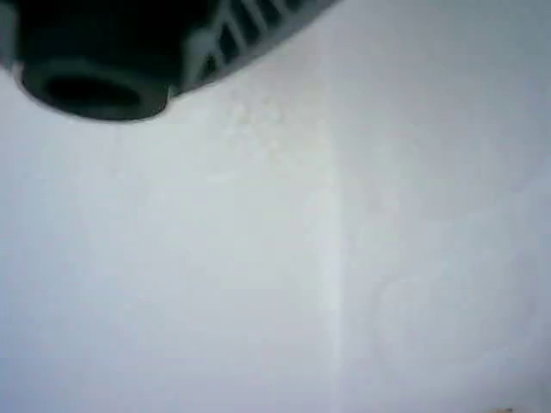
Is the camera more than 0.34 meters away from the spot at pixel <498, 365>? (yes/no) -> No.
